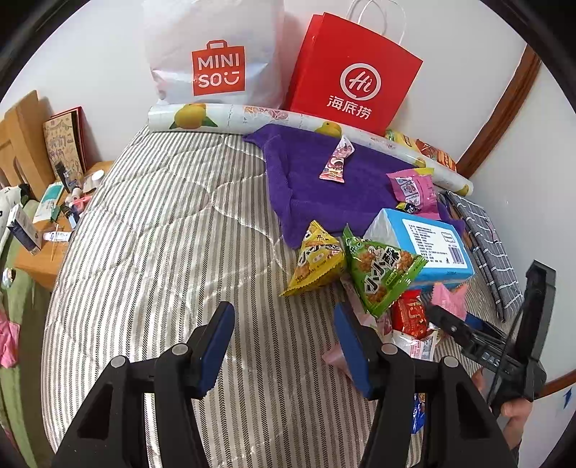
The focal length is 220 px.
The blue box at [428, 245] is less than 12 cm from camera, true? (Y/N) N.
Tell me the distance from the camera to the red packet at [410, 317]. 19.8 cm.
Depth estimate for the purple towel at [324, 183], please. 31.8 cm.
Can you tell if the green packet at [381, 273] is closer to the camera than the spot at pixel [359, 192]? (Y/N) Y.
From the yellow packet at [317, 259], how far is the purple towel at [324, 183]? 17.5 cm.
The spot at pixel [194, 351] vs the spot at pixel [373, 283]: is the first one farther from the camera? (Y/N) N.
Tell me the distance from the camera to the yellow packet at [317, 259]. 18.4 cm.
